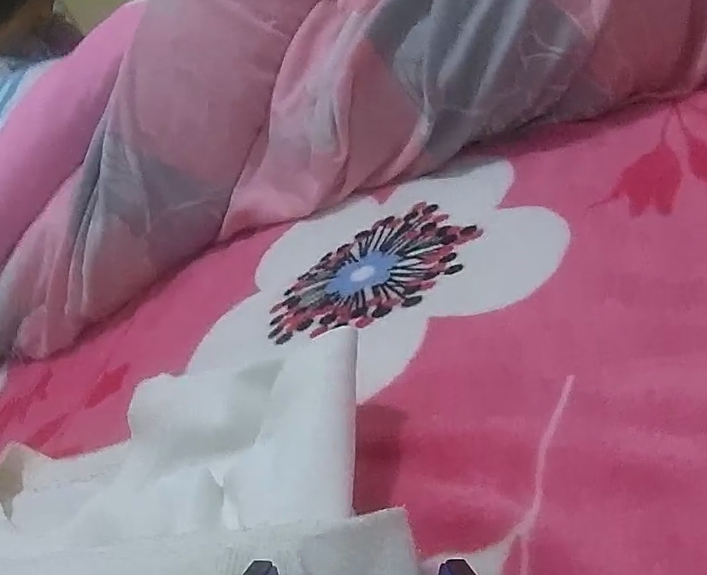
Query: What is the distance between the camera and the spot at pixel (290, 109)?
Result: approx. 48 cm
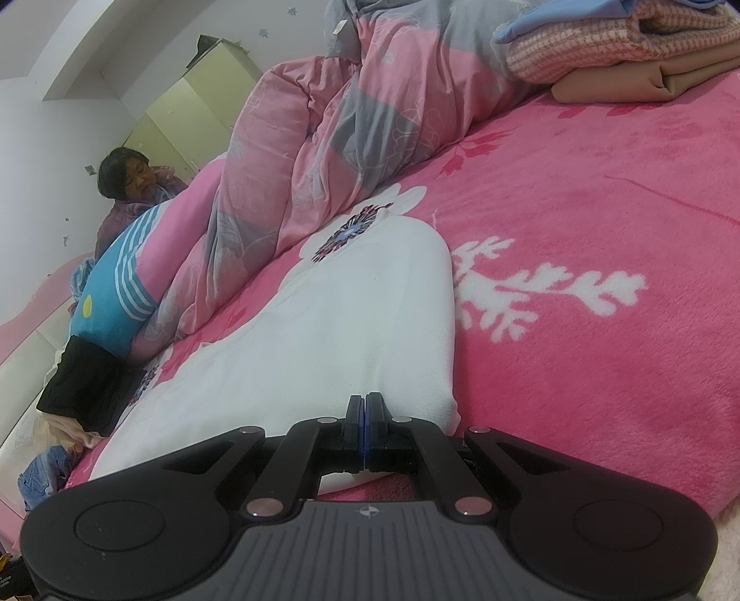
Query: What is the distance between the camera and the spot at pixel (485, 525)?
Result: approx. 5 cm
